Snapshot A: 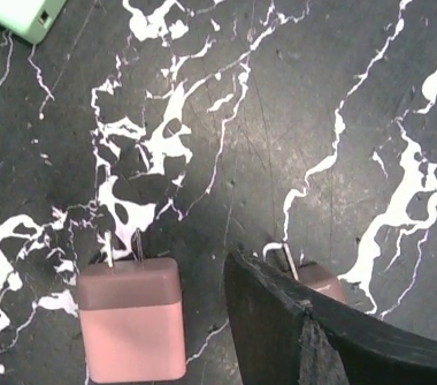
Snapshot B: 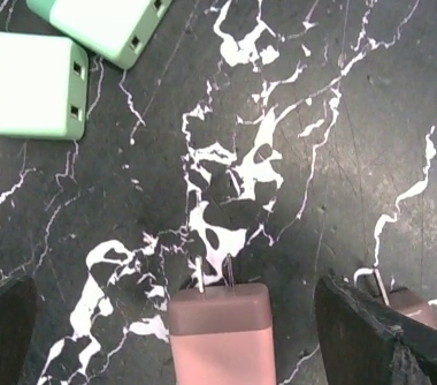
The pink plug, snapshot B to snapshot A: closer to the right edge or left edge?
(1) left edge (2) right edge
(1)
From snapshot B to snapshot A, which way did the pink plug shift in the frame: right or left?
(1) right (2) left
(2)
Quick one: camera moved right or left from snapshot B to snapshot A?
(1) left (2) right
(2)
